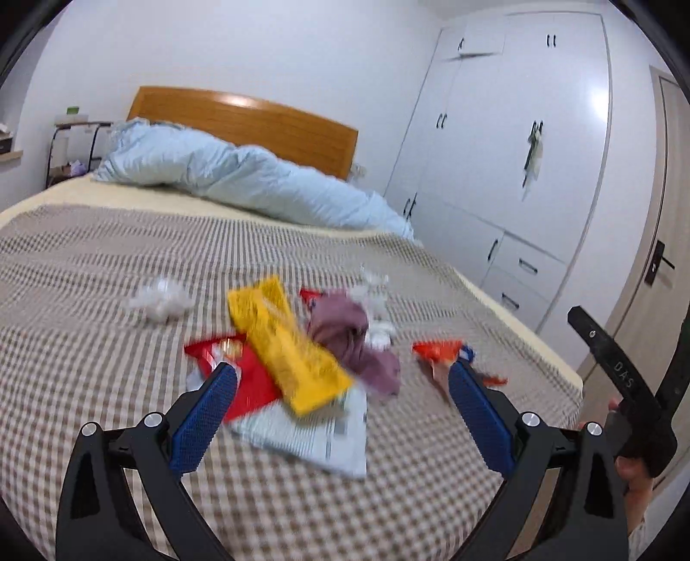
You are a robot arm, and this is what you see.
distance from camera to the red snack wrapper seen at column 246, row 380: 217 millimeters
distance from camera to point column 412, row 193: 1939 millimeters
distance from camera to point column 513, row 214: 1160 millimeters
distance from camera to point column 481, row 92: 1267 millimeters
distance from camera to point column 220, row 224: 663 millimeters
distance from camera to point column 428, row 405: 298 millimeters
